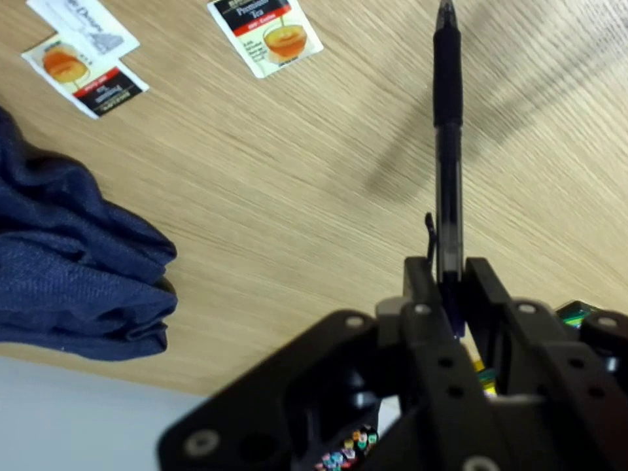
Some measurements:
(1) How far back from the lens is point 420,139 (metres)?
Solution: 0.414 metres
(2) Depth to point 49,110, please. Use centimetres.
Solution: 39.3 centimetres
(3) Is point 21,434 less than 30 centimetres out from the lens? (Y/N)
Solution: N
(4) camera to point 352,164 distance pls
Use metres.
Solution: 0.437 metres
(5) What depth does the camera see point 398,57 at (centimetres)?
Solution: 35.2 centimetres
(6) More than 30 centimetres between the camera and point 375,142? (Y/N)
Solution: Y
